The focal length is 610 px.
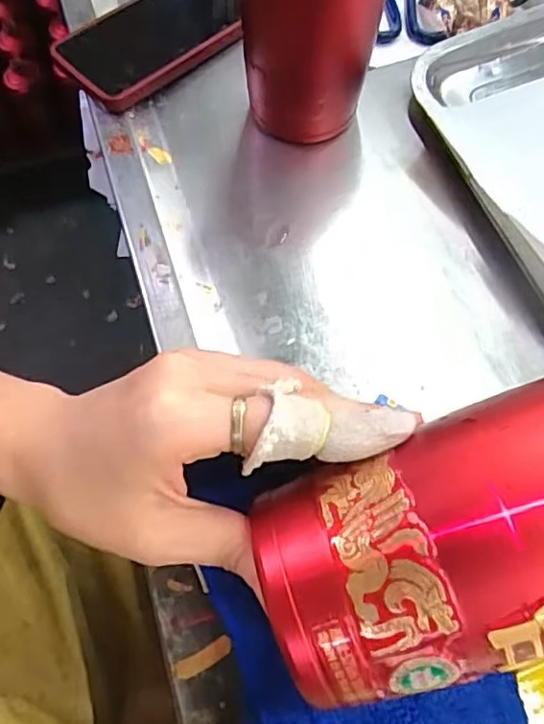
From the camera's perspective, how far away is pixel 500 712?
0.811 feet

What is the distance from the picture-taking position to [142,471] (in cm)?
22.1

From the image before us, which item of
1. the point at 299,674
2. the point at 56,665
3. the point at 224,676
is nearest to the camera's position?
the point at 299,674

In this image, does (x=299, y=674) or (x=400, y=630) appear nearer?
(x=400, y=630)

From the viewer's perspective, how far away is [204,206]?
0.40 m

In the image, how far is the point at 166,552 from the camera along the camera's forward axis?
0.23 m

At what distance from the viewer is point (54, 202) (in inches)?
47.35

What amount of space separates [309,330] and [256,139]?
0.15 metres

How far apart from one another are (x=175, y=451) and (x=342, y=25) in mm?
262

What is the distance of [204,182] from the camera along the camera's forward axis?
0.41 metres

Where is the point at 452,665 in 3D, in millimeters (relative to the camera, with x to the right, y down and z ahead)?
(56, 94, 206)

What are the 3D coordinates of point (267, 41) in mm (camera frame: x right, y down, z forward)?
(-3, -198, 355)

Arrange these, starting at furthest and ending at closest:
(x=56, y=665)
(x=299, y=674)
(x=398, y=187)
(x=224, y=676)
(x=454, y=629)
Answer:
(x=398, y=187)
(x=56, y=665)
(x=224, y=676)
(x=299, y=674)
(x=454, y=629)

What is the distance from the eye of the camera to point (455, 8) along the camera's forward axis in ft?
1.46

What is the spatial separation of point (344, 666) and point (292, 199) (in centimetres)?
27.4

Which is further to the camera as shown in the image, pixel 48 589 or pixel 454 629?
pixel 48 589

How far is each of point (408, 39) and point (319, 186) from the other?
169 mm

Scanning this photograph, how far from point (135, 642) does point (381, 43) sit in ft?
1.50

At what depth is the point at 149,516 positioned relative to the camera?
0.23 meters

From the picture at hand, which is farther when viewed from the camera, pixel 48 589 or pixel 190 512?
pixel 48 589

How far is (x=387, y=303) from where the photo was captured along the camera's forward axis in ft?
1.20

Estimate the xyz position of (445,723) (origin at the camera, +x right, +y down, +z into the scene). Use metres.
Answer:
(0.063, 0.131, 0.243)

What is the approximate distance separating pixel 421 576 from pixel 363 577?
18mm
